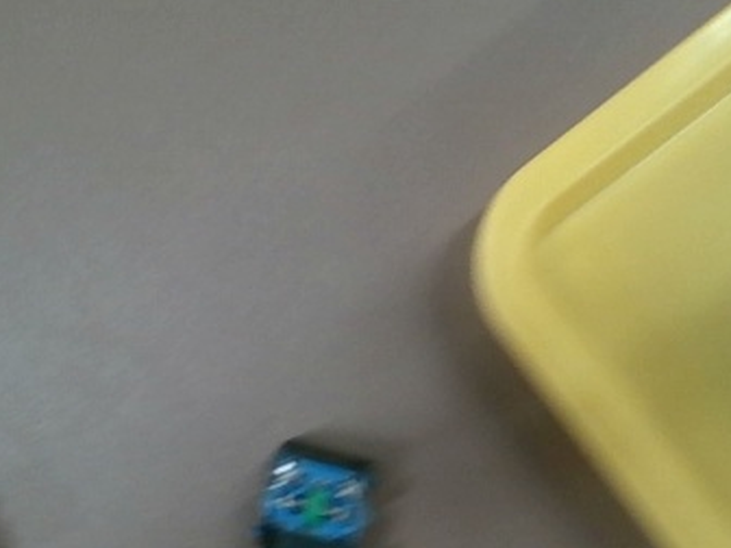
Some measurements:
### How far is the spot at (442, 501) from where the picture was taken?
30.1 centimeters

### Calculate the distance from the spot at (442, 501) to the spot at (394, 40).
16.4 centimeters

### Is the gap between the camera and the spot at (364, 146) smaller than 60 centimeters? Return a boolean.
True

